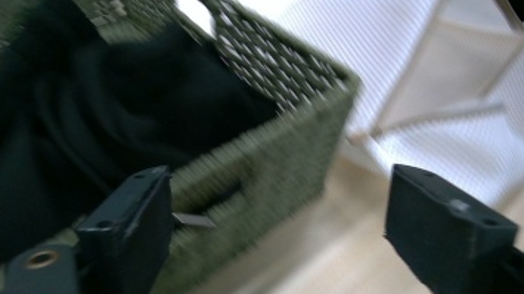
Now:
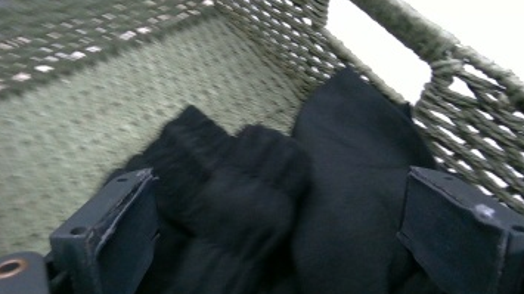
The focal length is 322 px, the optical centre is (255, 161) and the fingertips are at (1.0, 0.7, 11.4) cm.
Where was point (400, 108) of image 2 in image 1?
[210, 44]
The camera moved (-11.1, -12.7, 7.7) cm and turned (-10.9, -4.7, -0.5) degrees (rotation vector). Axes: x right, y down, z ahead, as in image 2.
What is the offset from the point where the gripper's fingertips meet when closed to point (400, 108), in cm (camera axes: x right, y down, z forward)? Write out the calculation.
In image 1: (210, 44)
Lens distortion: small
With the camera's turn undone = (210, 44) rotated by (10.9, 4.7, 0.5) degrees = (235, -30)
Parallax in x = 235 - 400 = -165 px
Pixels from centre = 235 - 255 = -20 px
Depth = (focal length * move right - pixels from centre * move ahead) / parallax = (322 * (-11.1) - (-20) * 7.7) / (-165) = (-3574.2 - (-154)) / (-165) = -3420.2 / (-165) = 20.7 cm
Right of the camera = (x - centre x) * depth / focal length = (400 - 255) * 20.7 / 322 = 9.3 cm
Down from the camera = (y - centre y) * depth / focal length = (108 - 161) * 20.7 / 322 = -3.4 cm
From the fingertips = (right, down, depth) - fingertips = (9.3, -3.4, 20.7) - (1.0, 0.7, 11.4) = (8.3, -4.1, 9.3) cm
Between the fingers? no
